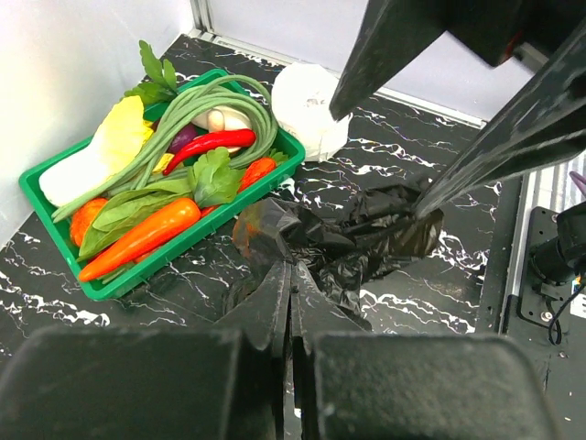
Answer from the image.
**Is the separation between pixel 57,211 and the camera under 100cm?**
Yes.

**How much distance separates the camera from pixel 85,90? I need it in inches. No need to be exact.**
Around 23in.

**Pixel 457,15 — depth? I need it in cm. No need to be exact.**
Its depth is about 18cm.

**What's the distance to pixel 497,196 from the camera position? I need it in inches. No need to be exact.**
About 24in from the camera.

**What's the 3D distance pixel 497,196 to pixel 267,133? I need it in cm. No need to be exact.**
Approximately 41cm.

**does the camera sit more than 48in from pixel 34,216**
No.

